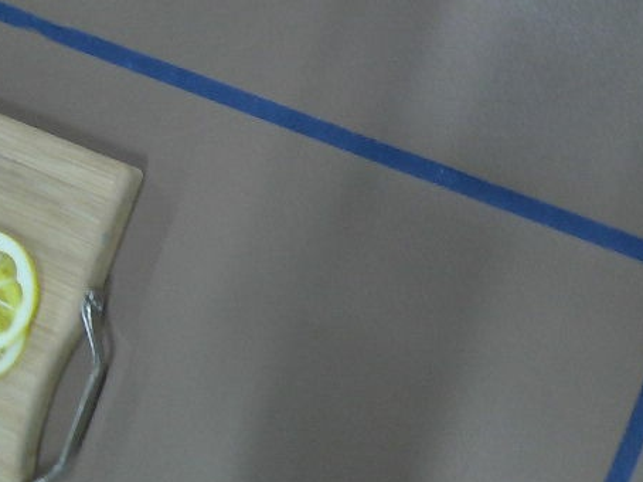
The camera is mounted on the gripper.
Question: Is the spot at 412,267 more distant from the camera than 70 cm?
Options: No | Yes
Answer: No

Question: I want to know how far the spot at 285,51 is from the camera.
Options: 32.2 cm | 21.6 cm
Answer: 32.2 cm

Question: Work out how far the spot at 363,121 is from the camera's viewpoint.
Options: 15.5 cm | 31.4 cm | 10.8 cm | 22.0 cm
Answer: 31.4 cm

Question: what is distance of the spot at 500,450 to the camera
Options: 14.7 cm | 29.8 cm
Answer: 29.8 cm

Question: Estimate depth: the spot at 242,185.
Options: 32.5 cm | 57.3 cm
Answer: 32.5 cm

